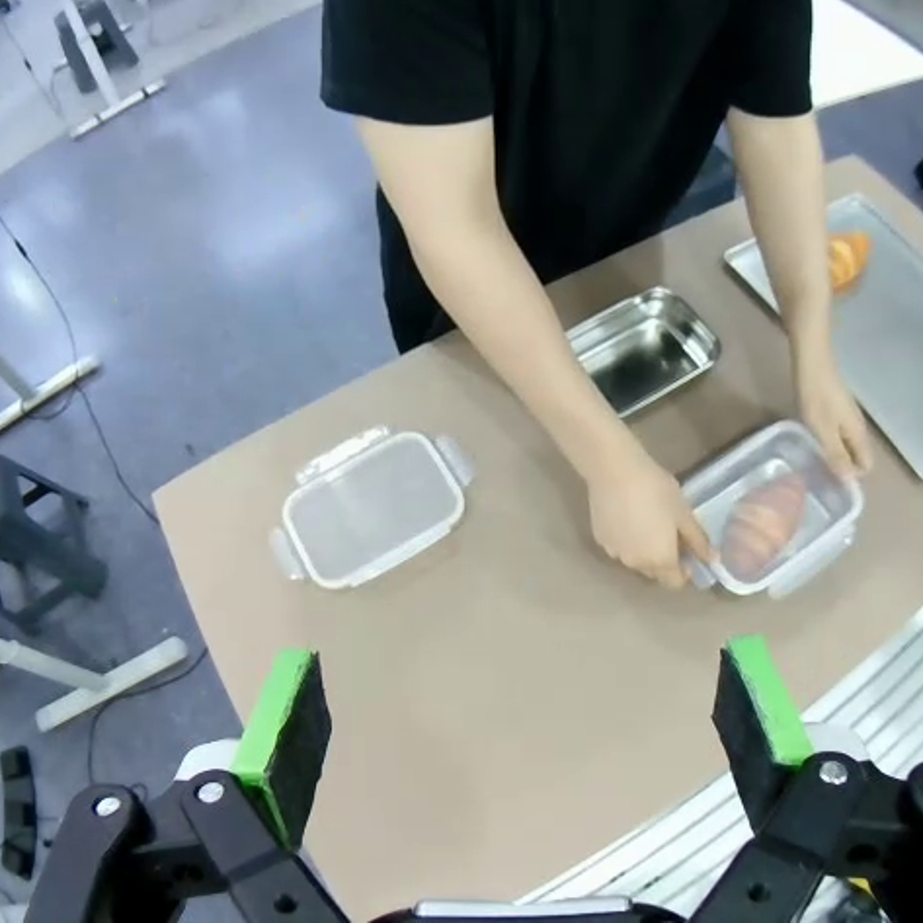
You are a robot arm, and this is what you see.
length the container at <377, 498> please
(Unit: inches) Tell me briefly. A ruler laid along the container at <377, 498> would read about 9.2in.
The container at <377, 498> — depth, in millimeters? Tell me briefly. The container at <377, 498> appears at a camera distance of 772mm.
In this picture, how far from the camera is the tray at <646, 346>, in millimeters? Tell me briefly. The distance between the lens and the tray at <646, 346> is 865mm.
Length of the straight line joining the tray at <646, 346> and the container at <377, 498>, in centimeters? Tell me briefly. The segment joining the tray at <646, 346> and the container at <377, 498> has a length of 37.7cm.
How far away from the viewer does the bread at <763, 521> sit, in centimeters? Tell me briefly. The camera sees the bread at <763, 521> at a depth of 73.6cm.
